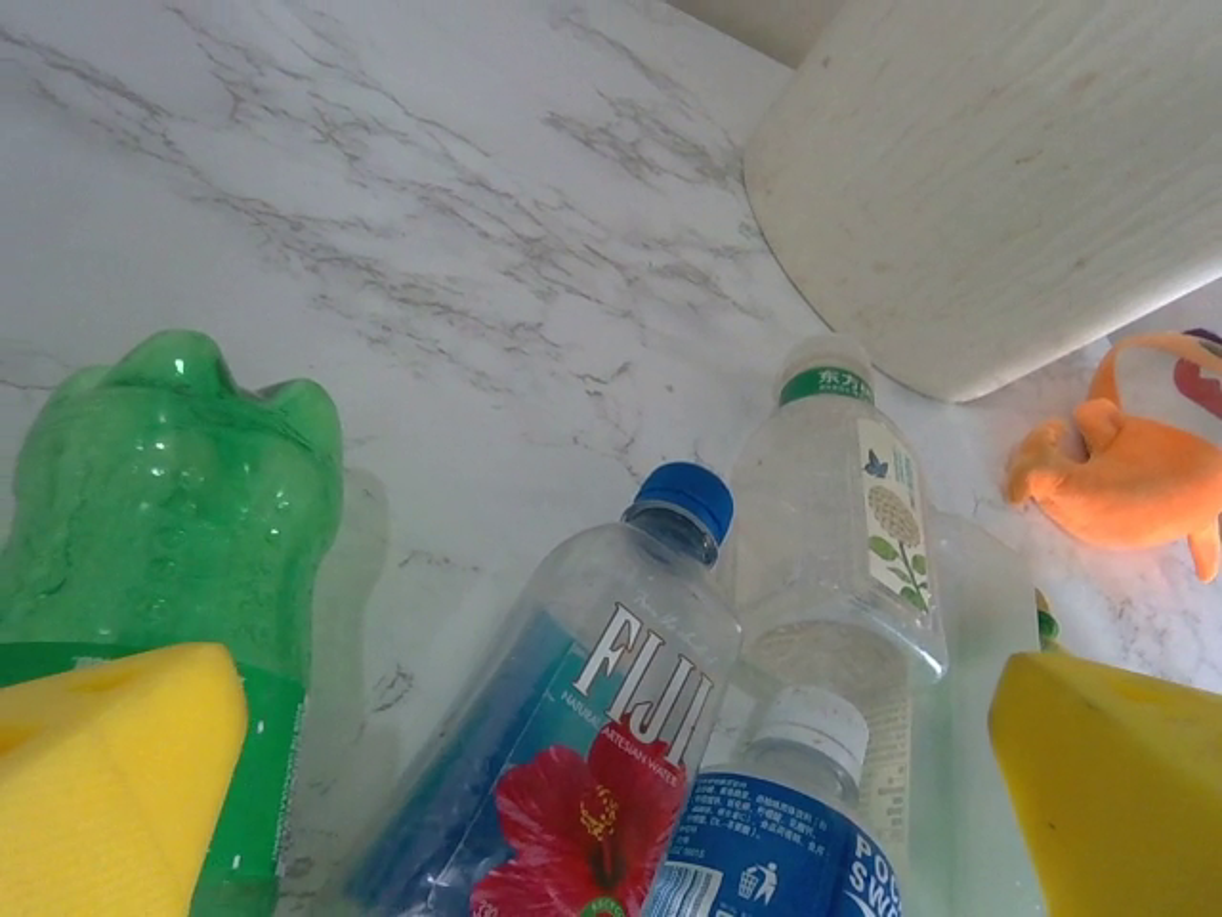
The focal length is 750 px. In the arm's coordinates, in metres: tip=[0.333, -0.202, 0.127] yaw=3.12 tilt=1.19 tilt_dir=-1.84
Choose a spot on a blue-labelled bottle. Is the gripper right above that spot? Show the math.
Blue-labelled bottle: pixel (768, 851)
Where the gripper would land: (415, 782)
Gap right in the image ≈ 0.078 m
Gap up in the image ≈ -0.008 m
Image right, in the arm's axes = (cos(yaw), sin(yaw)) = (cos(3.12), sin(3.12)) = (-1.000, 0.022)
Image up, in the arm's axes = (-sin(yaw), cos(yaw)) = (-0.022, -1.000)
Move = gap right · image right + gap up · image up = 0.078 · (-1.000, 0.022) + (-0.008) · (-0.022, -1.000) = (-0.078, 0.010) m
Goal = tip + move = (0.333, -0.202) + (-0.078, 0.010) = (0.255, -0.192) m
Distance to move = √((-0.078)² + 0.010²) = 0.079 m
Lined up (within 0.02 m)? 0.079 ≥ 0.02, so no
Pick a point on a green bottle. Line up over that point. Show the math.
Green bottle: pixel (172, 516)
Where the gripper would land: (415, 782)
Gap right in the image ≈ -0.057 m
Gap up in the image ≈ 0.036 m
Image right, in the arm's axes = (cos(yaw), sin(yaw)) = (cos(3.12), sin(3.12)) = (-1.000, 0.022)
Image up, in the arm's axes = (-sin(yaw), cos(yaw)) = (-0.022, -1.000)
Move = gap right · image right + gap up · image up = -0.057 · (-1.000, 0.022) + 0.036 · (-0.022, -1.000) = (0.056, -0.037) m
Goal = tip + move = (0.333, -0.202) + (0.056, -0.037) = (0.389, -0.239) m
Distance to move = √(0.056² + (-0.037)²) = 0.067 m
Lined up already (within 0.02 m)? 0.067 ≥ 0.02, so no
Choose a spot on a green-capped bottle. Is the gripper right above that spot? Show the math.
Green-capped bottle: pixel (841, 554)
Where the gripper would land: (415, 782)
Gap right in the image ≈ 0.111 m
Gap up in the image ≈ 0.072 m
Image right, in the arm's axes = (cos(yaw), sin(yaw)) = (cos(3.12), sin(3.12)) = (-1.000, 0.022)
Image up, in the arm's axes = (-sin(yaw), cos(yaw)) = (-0.022, -1.000)
Move = gap right · image right + gap up · image up = 0.111 · (-1.000, 0.022) + 0.072 · (-0.022, -1.000) = (-0.113, -0.070) m
Goal = tip + move = (0.333, -0.202) + (-0.113, -0.070) = (0.220, -0.272) m
Distance to move = √((-0.113)² + (-0.070)²) = 0.133 m
Lined up (within 0.02 m)? 0.133 ≥ 0.02, so no
